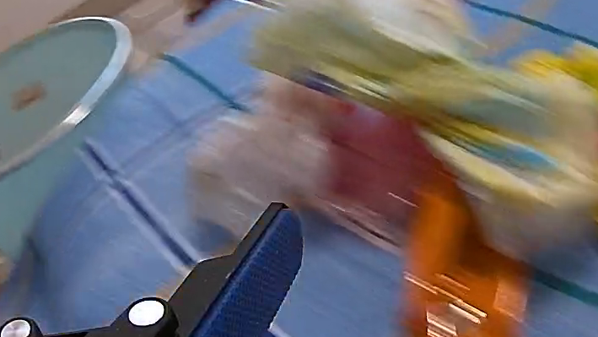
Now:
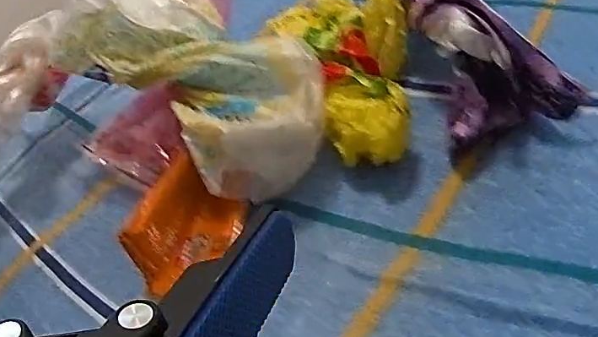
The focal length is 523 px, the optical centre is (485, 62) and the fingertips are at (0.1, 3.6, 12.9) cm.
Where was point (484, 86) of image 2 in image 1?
out of view
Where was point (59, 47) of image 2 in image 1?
[272, 42]
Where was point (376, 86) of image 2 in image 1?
out of view
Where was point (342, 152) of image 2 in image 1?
out of view
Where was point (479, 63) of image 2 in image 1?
out of view
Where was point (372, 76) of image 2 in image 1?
out of view
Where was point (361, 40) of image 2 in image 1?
out of view
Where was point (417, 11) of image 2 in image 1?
out of view
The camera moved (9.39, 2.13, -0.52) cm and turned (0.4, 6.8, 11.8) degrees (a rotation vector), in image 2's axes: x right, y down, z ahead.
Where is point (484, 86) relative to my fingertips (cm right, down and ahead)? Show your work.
In image 1: out of view, so can't triangulate
Depth: about 19.7 cm
Right of the camera = (x - centre x) * depth / focal length = (484 - 485) * 19.7 / 523 = 0.0 cm
Down from the camera = (y - centre y) * depth / focal length = (86 - 62) * 19.7 / 523 = 0.9 cm
Offset = (right, down, depth) - fingertips = (0.0, 0.9, 19.7) - (0.1, 3.6, 12.9) = (-0.1, -2.7, 6.8) cm
Between the fingers? no
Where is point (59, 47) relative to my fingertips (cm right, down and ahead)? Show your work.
In image 1: (272, 42)
Lens distortion: too large to triangulate
Depth: about 17.8 cm
Right of the camera: about -19.3 cm
Down from the camera: about -0.7 cm
Offset = (right, down, depth) - fingertips = (-19.3, -0.7, 17.8) - (0.1, 3.6, 12.9) = (-19.4, -4.3, 4.9) cm
Between the fingers? no
